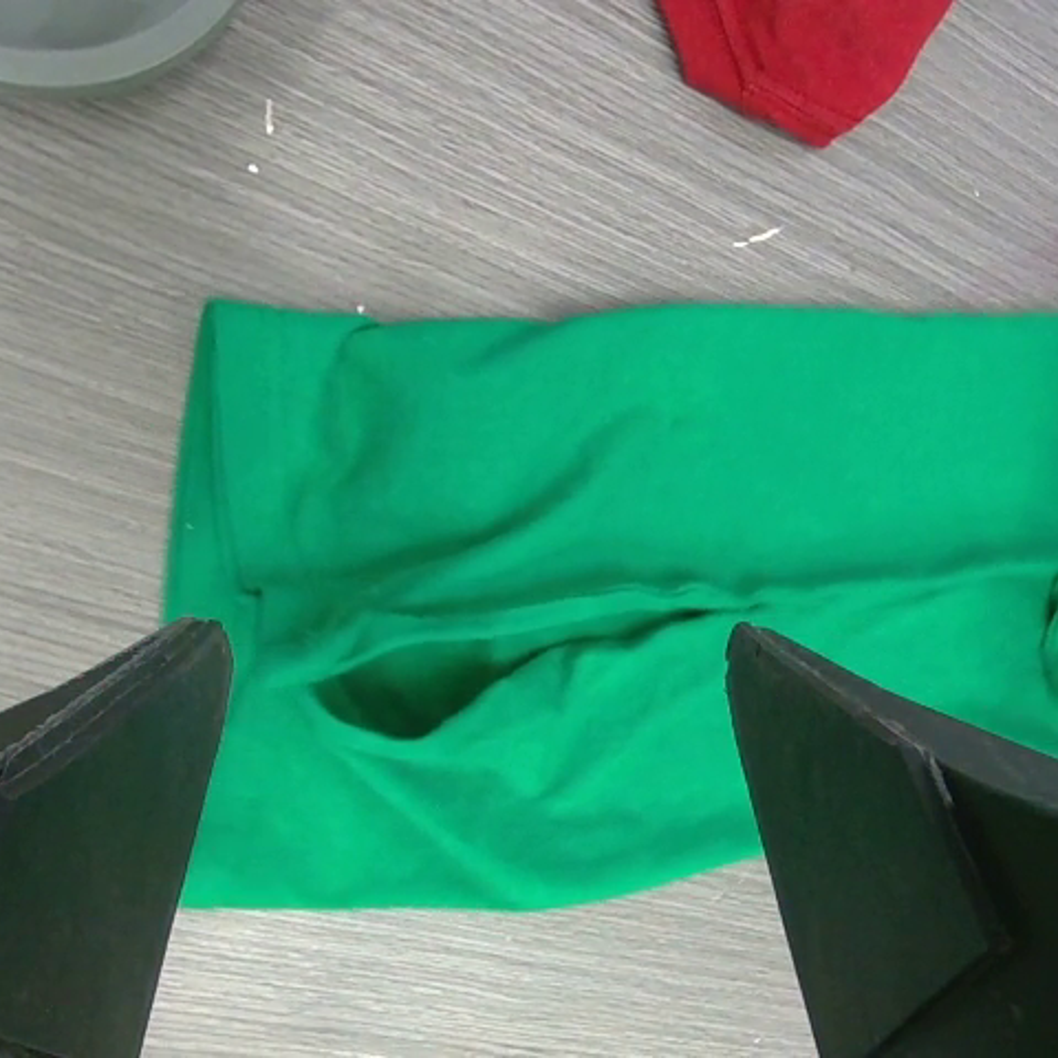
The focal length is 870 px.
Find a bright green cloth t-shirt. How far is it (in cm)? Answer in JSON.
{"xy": [481, 541], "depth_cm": 30.9}
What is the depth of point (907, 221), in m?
0.358
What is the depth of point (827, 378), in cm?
35.0
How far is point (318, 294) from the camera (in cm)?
29.0
